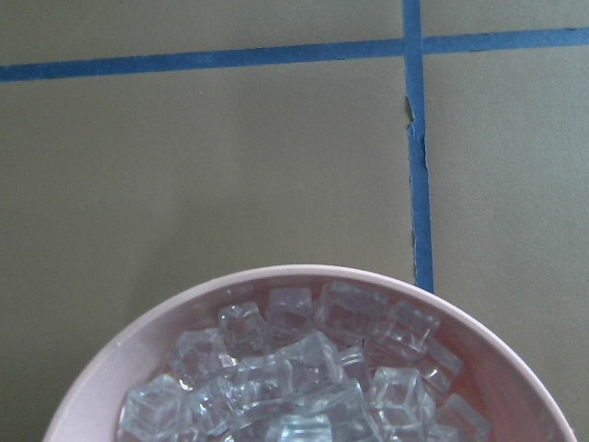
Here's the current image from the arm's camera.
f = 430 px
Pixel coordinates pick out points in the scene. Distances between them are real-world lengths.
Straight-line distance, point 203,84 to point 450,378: twenty-one centimetres.
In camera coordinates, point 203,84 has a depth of twenty-five centimetres.
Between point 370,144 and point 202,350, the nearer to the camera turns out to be point 202,350.
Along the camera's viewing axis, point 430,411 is nineteen centimetres out.
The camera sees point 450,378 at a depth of nineteen centimetres.
